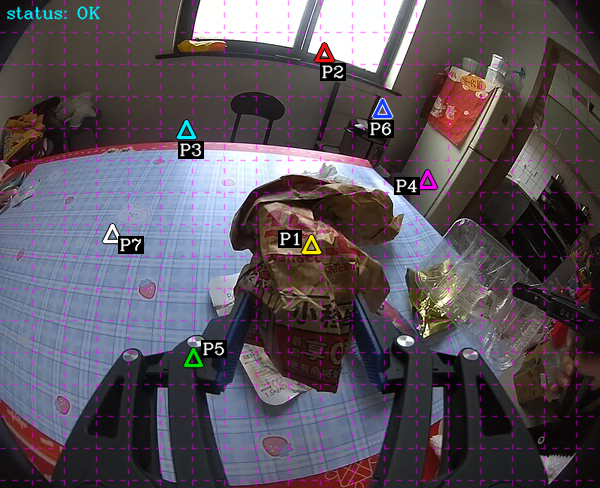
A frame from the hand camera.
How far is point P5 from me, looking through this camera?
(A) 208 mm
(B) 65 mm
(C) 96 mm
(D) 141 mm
(B)
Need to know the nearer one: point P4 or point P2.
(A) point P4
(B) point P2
(B)
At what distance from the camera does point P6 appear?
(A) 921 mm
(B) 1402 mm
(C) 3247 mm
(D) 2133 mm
(B)
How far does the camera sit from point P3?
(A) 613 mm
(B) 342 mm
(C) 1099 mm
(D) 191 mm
(C)
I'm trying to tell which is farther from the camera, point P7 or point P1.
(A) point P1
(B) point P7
(B)
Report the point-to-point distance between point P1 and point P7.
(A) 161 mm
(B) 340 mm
(B)
